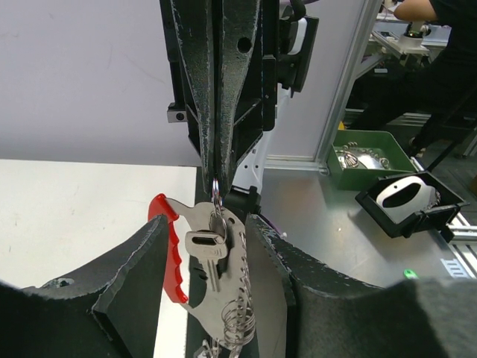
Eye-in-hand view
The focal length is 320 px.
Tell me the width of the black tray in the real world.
15.4 centimeters or so.

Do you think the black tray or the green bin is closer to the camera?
The black tray is nearer the lens.

